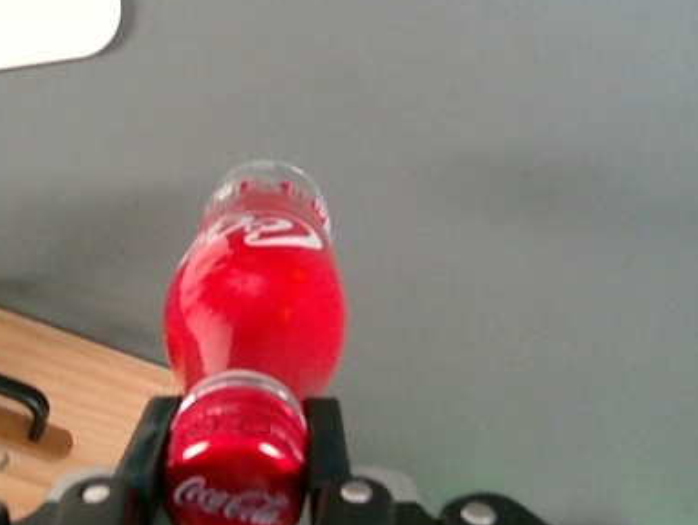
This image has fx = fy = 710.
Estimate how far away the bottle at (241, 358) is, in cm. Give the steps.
True size ≈ 4.5 cm
Edge pixels: (169, 358), (338, 358)
Size in pixels = 338 - 169 = 169 px
Distance = focal length * true size / size in pixels = 710 * 4.5 / 169 = 18.9 cm
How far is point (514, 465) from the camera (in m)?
0.624
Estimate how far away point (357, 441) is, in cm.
61.4
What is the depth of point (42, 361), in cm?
52.6
